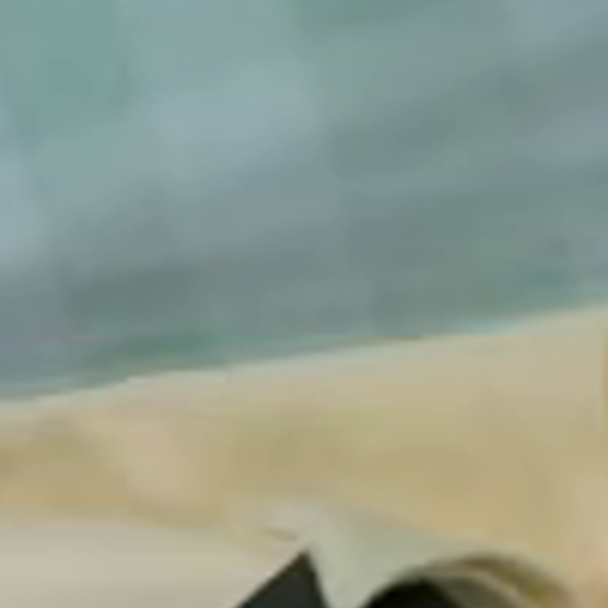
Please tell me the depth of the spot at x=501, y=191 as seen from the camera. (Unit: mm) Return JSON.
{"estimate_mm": 205}
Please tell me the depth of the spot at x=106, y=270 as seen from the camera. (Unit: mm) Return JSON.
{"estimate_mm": 273}
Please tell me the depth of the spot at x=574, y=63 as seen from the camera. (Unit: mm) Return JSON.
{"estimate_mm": 190}
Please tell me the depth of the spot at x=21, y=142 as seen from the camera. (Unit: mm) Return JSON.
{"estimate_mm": 281}
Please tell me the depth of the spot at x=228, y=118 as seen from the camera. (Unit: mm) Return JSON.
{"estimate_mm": 239}
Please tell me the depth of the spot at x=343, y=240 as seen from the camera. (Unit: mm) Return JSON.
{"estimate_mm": 229}
